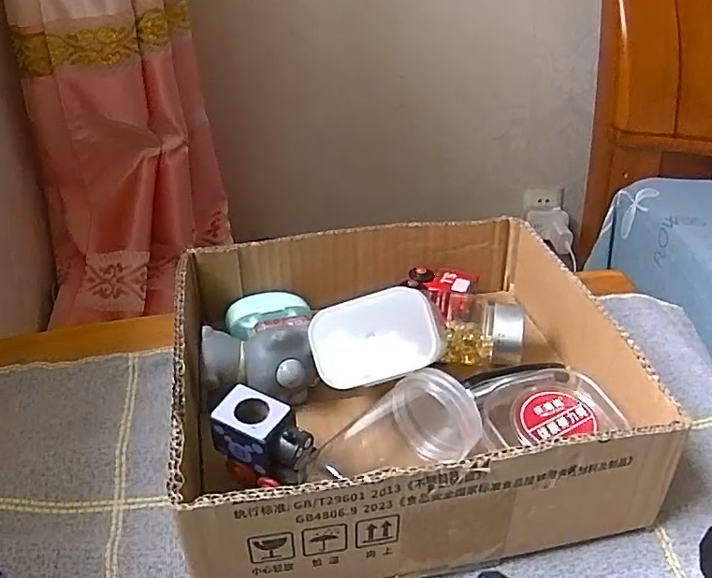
Q1. distance camera the open cardboard box at pixel x=437, y=533
A: 60.6 cm
B: 119.7 cm
C: 30.7 cm
A1. C

Q2. Range to the red-lidded container at pixel x=554, y=416?
A: 35.2 cm
B: 16.3 cm
C: 165.1 cm
D: 76.3 cm
A2. A

Q3. Estimate the camera's range to the dark dice-like cube at pixel x=250, y=421.
A: 55.4 cm
B: 88.6 cm
C: 34.6 cm
D: 141.8 cm
A3. C

Q4. What's the range from the camera to the white bottle at pixel x=376, y=337?
A: 58.8 cm
B: 35.9 cm
C: 21.9 cm
A4. B

Q5. For the grey figurine at pixel x=250, y=360 and the grey cloth-covered table at pixel x=63, y=533, whose distance to the camera is larger?
A: the grey figurine
B: the grey cloth-covered table
A5. A

